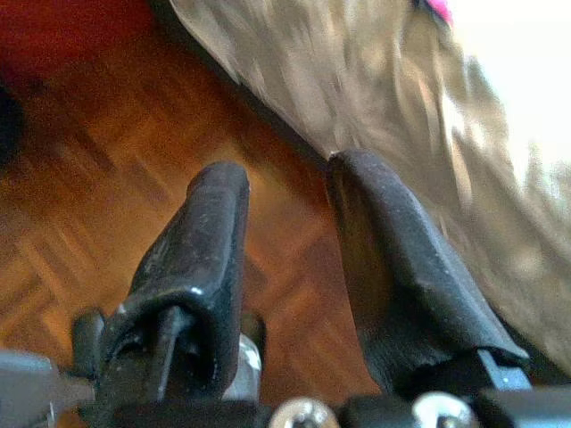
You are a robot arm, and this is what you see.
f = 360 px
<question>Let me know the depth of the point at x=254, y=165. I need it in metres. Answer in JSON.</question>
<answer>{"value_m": 0.744}</answer>
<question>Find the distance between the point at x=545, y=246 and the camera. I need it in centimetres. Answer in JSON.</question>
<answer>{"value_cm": 33.5}</answer>
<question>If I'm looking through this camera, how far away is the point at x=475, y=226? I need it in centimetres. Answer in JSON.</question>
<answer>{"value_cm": 38.4}</answer>
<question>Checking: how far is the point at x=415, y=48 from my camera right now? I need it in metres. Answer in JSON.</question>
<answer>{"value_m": 0.317}</answer>
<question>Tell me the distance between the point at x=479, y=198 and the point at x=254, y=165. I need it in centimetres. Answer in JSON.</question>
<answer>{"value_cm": 47.5}</answer>
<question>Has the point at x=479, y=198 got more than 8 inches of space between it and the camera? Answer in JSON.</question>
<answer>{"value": true}</answer>
